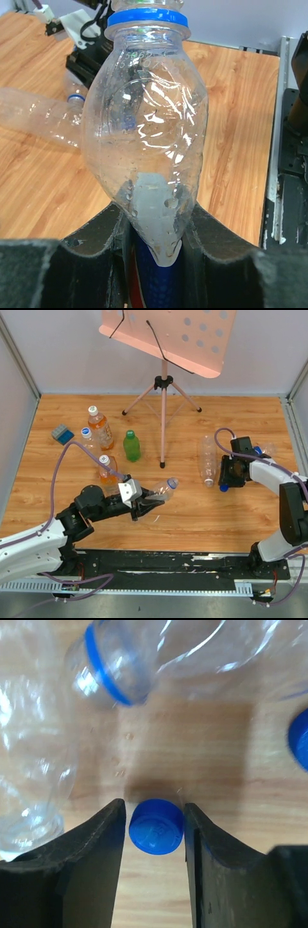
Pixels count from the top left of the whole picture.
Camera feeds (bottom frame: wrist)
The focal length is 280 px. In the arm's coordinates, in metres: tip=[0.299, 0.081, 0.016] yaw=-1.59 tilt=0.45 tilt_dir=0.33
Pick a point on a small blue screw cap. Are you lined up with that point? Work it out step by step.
Small blue screw cap: pixel (157, 826)
Going straight down, the gripper lands at: (153, 805)
Offset right in the image ≈ 0.004 m
Offset up in the image ≈ -0.005 m
Image right, in the arm's axes = (cos(yaw), sin(yaw)) = (cos(-1.59), sin(-1.59)) = (-0.019, -1.000)
Image up, in the arm's axes = (-sin(yaw), cos(yaw)) = (1.000, -0.019)
Move = offset right × image right + offset up × image up = 0.004 × (-0.019, -1.000) + (-0.005) × (1.000, -0.019) = (-0.005, -0.004) m
Target = tip + move = (0.299, 0.081) + (-0.005, -0.004) = (0.294, 0.077) m
Length of the move = √((-0.005)² + (-0.004)²) = 0.006 m
Lined up (within 0.02 m)? 0.006 < 0.02, so yes
